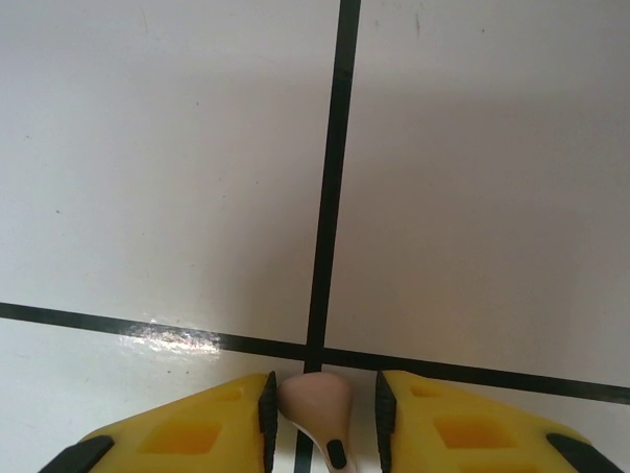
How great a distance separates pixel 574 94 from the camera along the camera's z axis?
78 mm

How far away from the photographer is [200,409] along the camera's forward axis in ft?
0.235

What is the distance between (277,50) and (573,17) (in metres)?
0.055

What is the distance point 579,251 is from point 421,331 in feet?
0.117

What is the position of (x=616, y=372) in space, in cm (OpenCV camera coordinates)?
(6.4, 2.9, 8.6)

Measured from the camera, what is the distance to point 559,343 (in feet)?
0.282

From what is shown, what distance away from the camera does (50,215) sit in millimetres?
93

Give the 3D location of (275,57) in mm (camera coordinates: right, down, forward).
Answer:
(-8, -35, 82)

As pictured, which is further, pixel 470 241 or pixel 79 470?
pixel 470 241

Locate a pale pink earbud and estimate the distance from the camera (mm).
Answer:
(315,397), 90 mm

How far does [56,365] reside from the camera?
0.328ft

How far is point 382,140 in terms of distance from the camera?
0.083 meters

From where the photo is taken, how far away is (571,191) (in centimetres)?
8.1

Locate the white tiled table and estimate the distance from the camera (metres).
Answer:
(141, 143), 0.088 metres

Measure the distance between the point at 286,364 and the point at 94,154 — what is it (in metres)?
0.063

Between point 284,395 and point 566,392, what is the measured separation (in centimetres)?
6.2

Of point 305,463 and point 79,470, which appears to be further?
point 305,463

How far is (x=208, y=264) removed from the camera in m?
0.091
